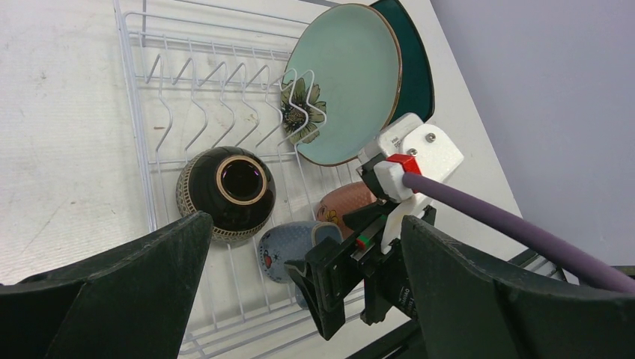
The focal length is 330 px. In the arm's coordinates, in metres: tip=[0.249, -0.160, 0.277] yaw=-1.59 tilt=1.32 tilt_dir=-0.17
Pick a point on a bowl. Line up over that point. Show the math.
Bowl: pixel (225, 186)
Spot straight below the gripper: (193, 275)
Offset right in the image ≈ 0.003 m
Offset up in the image ≈ 0.078 m
Image right, in the arm's axes = (cos(yaw), sin(yaw)) = (cos(-1.59), sin(-1.59)) = (-0.019, -1.000)
Image up, in the arm's axes = (-sin(yaw), cos(yaw)) = (1.000, -0.019)
Move = offset right × image right + offset up × image up = 0.003 × (-0.019, -1.000) + 0.078 × (1.000, -0.019) = (0.078, -0.004) m
Target = tip + move = (0.249, -0.160) + (0.078, -0.004) = (0.327, -0.164) m
Distance to move = √(0.078² + (-0.004)²) = 0.078 m
Lined up to begin with (within 0.02 m)? 0.078 ≥ 0.02, so no
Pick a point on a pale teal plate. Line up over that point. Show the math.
Pale teal plate: pixel (347, 48)
Spot straight below the gripper: (193, 275)
Offset right in the image ≈ 0.115 m
Offset up in the image ≈ 0.264 m
Image right, in the arm's axes = (cos(yaw), sin(yaw)) = (cos(-1.59), sin(-1.59)) = (-0.019, -1.000)
Image up, in the arm's axes = (-sin(yaw), cos(yaw)) = (1.000, -0.019)
Move = offset right × image right + offset up × image up = 0.115 × (-0.019, -1.000) + 0.264 × (1.000, -0.019) = (0.262, -0.120) m
Target = tip + move = (0.249, -0.160) + (0.262, -0.120) = (0.511, -0.280) m
Distance to move = √(0.262² + (-0.120)²) = 0.288 m
Lined up to begin with (within 0.02 m)? 0.288 ≥ 0.02, so no
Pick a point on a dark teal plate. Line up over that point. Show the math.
Dark teal plate: pixel (417, 89)
Spot straight below the gripper: (193, 275)
Offset right in the image ≈ 0.180 m
Offset up in the image ≈ 0.199 m
Image right, in the arm's axes = (cos(yaw), sin(yaw)) = (cos(-1.59), sin(-1.59)) = (-0.019, -1.000)
Image up, in the arm's axes = (-sin(yaw), cos(yaw)) = (1.000, -0.019)
Move = offset right × image right + offset up × image up = 0.180 × (-0.019, -1.000) + 0.199 × (1.000, -0.019) = (0.196, -0.184) m
Target = tip + move = (0.249, -0.160) + (0.196, -0.184) = (0.445, -0.344) m
Distance to move = √(0.196² + (-0.184)²) = 0.269 m
Lined up to begin with (within 0.02 m)? 0.269 ≥ 0.02, so no
